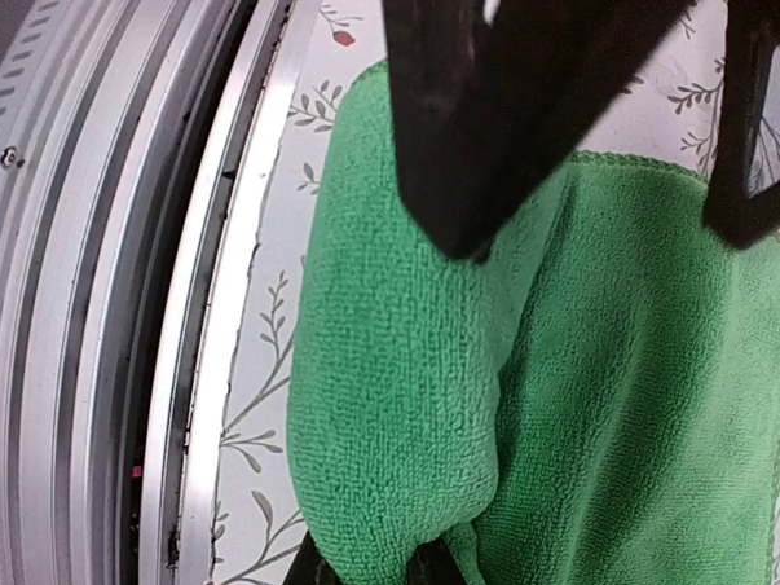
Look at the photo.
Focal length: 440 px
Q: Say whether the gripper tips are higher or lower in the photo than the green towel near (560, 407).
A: lower
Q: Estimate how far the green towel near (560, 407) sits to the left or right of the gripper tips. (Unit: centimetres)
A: 4.7 cm to the right
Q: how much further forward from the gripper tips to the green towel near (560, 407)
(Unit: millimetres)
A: 19 mm
